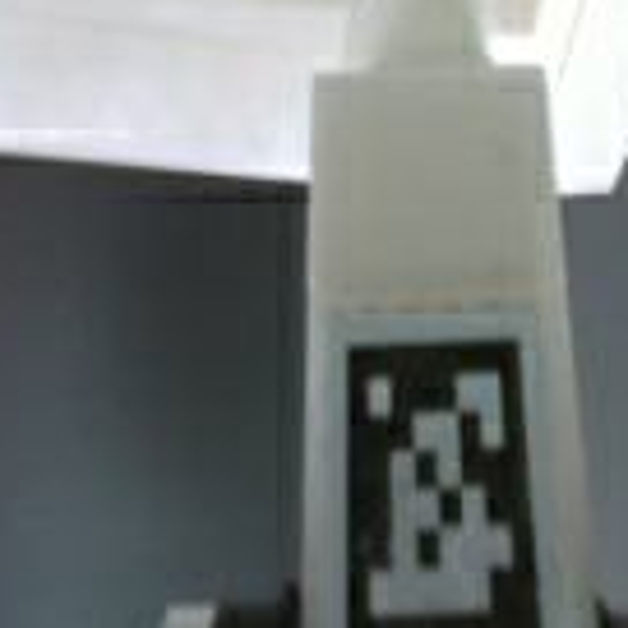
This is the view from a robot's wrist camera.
Q1. Seen from the camera, which is farther off, the surface at column 256, row 574 or the surface at column 219, row 159?
[1] the surface at column 256, row 574 [2] the surface at column 219, row 159
A1. [1]

Q2. Seen from the camera, which is farther off, the surface at column 177, row 376 or the surface at column 2, row 20?
[1] the surface at column 177, row 376 [2] the surface at column 2, row 20
A2. [1]

Q3. Seen from the camera, which is farther off, the surface at column 177, row 25 or the surface at column 205, row 214?
[1] the surface at column 177, row 25 [2] the surface at column 205, row 214
A3. [2]

Q4. How far away does the surface at column 593, row 66 sit from the point where this was shot?
[1] 0.134 meters [2] 0.066 meters
A4. [1]

